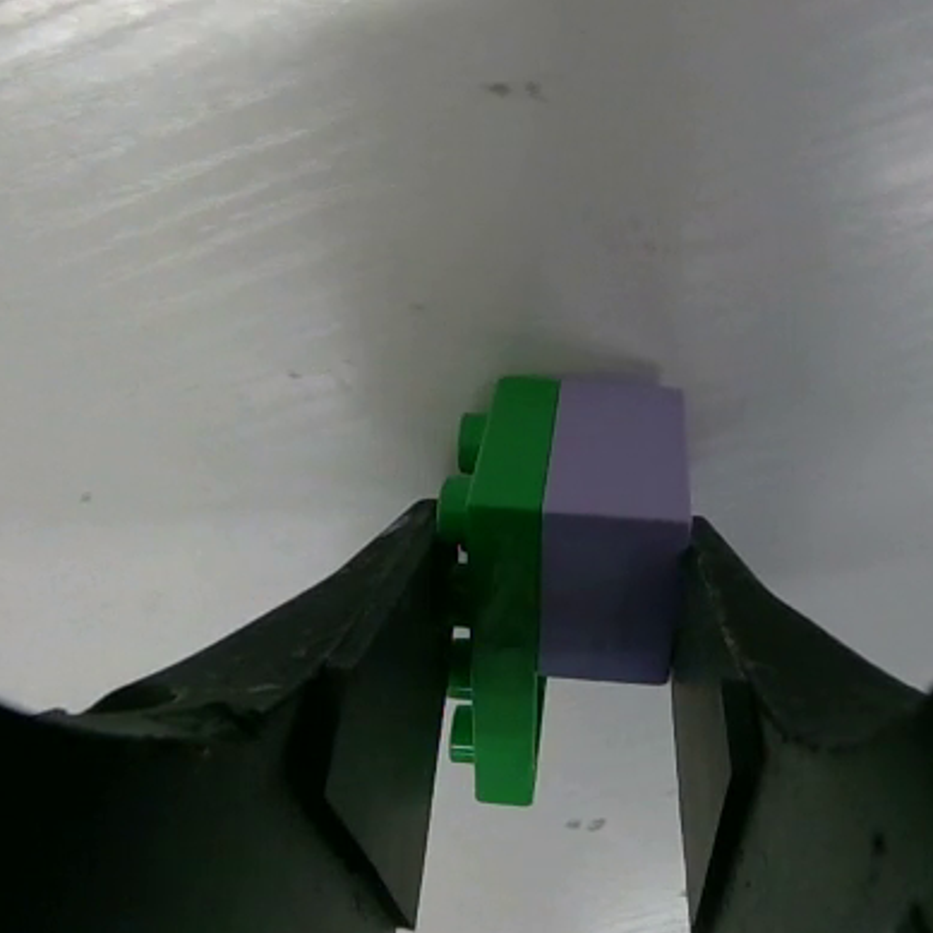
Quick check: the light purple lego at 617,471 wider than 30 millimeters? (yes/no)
No.
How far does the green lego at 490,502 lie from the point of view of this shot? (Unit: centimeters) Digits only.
12
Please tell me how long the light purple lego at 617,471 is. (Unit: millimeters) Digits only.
44
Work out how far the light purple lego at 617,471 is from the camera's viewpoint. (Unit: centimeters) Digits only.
13
